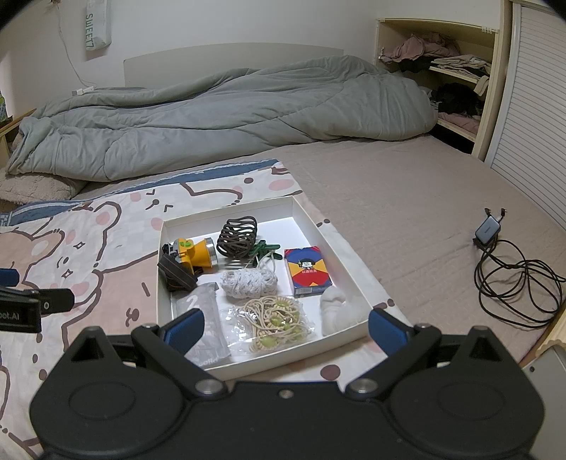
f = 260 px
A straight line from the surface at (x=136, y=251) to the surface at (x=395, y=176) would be 0.732 m long.
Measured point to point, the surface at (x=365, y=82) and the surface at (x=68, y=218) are 1.266 m apart.
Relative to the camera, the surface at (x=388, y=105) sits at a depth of 0.951 m.
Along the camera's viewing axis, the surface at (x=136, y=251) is 0.466 m out.
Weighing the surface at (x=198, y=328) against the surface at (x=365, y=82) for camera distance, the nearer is the surface at (x=198, y=328).
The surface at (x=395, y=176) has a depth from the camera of 0.749 m.
